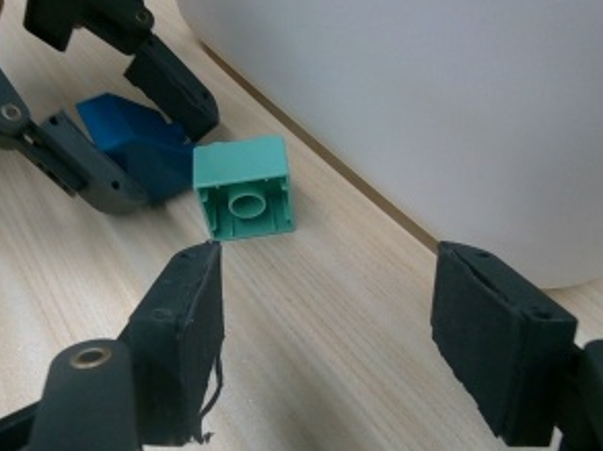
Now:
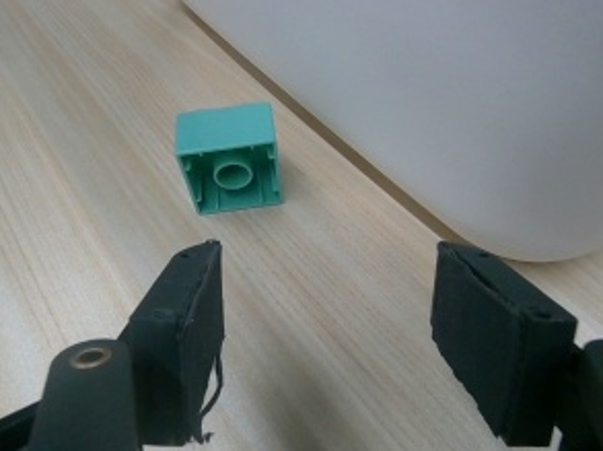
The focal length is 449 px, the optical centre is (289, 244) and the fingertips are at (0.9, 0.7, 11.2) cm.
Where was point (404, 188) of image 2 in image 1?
[410, 215]
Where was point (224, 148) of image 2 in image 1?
[240, 181]
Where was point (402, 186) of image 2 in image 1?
[409, 215]
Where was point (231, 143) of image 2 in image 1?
[246, 176]
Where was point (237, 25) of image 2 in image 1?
[251, 61]
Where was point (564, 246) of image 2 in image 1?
[568, 270]
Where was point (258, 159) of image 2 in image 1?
[271, 190]
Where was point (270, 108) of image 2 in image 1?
[283, 141]
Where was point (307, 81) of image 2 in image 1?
[319, 115]
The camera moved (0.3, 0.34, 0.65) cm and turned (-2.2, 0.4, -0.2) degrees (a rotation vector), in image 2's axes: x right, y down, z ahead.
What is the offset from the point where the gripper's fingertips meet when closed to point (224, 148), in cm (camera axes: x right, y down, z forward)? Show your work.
Same point in image 1: (240, 181)
Lens distortion: small
Corrected for the turn = (240, 181) rotated by (2.2, -0.4, 0.2) degrees = (237, 163)
Shift in y = 163 - 148 = 15 px
Pixels from centre = 163 - 244 = -81 px
Depth = (focal length × move down - pixels from centre × move ahead) / shift = (449 × 0.34 - (-81) × 0.65) / 15 = (152.66 - (-52.65)) / 15 = 205.31 / 15 = 13.7 cm
Right of the camera = (x - centre x) × depth / focal length = (224 - 289) × 13.7 / 449 = -2.0 cm
Down from the camera = (y - centre y) × depth / focal length = (148 - 244) × 13.7 / 449 = -2.9 cm
Offset = (right, down, depth) - fingertips = (-2.0, -2.9, 13.7) - (0.9, 0.7, 11.2) = (-2.9, -3.6, 2.5) cm
Would closing now pinch that exact spot? no
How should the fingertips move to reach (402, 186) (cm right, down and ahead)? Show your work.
Same point in image 1: (409, 215)
Lens distortion: small
Corrected for the turn = (409, 215) rotated by (2.2, -0.4, 0.2) degrees = (406, 198)
Shift in y = 198 - 186 = 12 px
Pixels from centre = 198 - 244 = -46 px
Depth = (focal length × move down - pixels from centre × move ahead) / shift = (449 × 0.34 - (-46) × 0.65) / 12 = (152.66 - (-29.9)) / 12 = 182.56 / 12 = 15.2 cm
Right of the camera = (x - centre x) × depth / focal length = (402 - 289) × 15.2 / 449 = 3.8 cm
Down from the camera = (y - centre y) × depth / focal length = (186 - 244) × 15.2 / 449 = -2.0 cm
Offset = (right, down, depth) - fingertips = (3.8, -2.0, 15.2) - (0.9, 0.7, 11.2) = (2.9, -2.7, 4.0) cm
Would closing now pinch that exact spot? no
